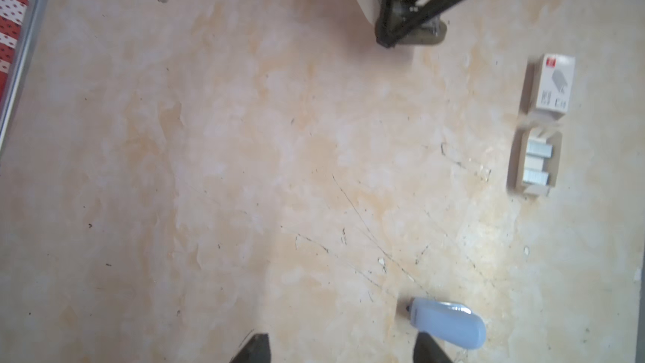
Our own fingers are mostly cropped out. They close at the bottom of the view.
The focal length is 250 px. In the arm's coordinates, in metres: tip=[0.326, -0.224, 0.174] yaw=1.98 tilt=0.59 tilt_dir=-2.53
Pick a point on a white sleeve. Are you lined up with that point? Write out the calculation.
White sleeve: at (552, 82)
Spot straight below the gripper: (360, 276)
Error right in the picture ≈ 0.191 m
Error up in the picture ≈ 0.178 m
Picture right, in the arm's axes = (cos(yaw), sin(yaw)) = (cos(1.98), sin(1.98)) = (-0.398, 0.917)
Picture up, in the arm's axes = (-sin(yaw), cos(yaw)) = (-0.917, -0.398)
Move = error right × picture right + error up × picture up = 0.191 × (-0.398, 0.917) + 0.178 × (-0.917, -0.398) = (-0.239, 0.104) m
New position = tip + move = (0.326, -0.224) + (-0.239, 0.104) = (0.087, -0.120) m
Length of the move = √((-0.239)² + 0.104²) = 0.261 m
Lined up (within 0.02 m)? 0.261 ≥ 0.02, so no
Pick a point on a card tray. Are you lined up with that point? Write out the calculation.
Card tray: at (556, 157)
Spot straight below the gripper: (360, 276)
Error right in the picture ≈ 0.192 m
Error up in the picture ≈ 0.109 m
Picture right, in the arm's axes = (cos(yaw), sin(yaw)) = (cos(1.98), sin(1.98)) = (-0.398, 0.917)
Picture up, in the arm's axes = (-sin(yaw), cos(yaw)) = (-0.917, -0.398)
Move = error right × picture right + error up × picture up = 0.192 × (-0.398, 0.917) + 0.109 × (-0.917, -0.398) = (-0.176, 0.133) m
New position = tip + move = (0.326, -0.224) + (-0.176, 0.133) = (0.150, -0.091) m
Length of the move = √((-0.176)² + 0.133²) = 0.221 m
Lined up (within 0.02 m)? 0.221 ≥ 0.02, so no
